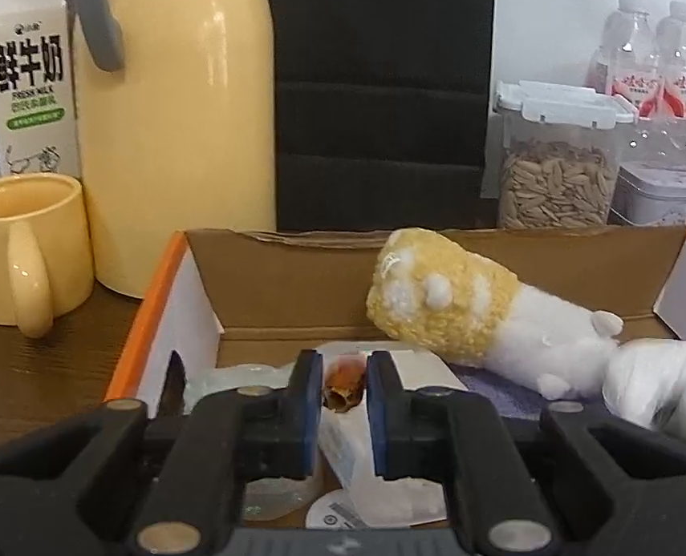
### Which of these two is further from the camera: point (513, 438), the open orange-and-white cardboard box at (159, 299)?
The farther one is the open orange-and-white cardboard box at (159, 299).

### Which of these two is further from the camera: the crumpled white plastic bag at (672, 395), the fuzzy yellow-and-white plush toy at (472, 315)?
The farther one is the fuzzy yellow-and-white plush toy.

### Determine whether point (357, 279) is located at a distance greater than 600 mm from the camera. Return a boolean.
False

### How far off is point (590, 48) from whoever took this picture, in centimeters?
The camera is 54.2 cm from point (590, 48).

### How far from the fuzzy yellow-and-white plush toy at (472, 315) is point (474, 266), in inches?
It's about 0.9 in.

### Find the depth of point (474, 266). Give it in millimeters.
About 274 mm.

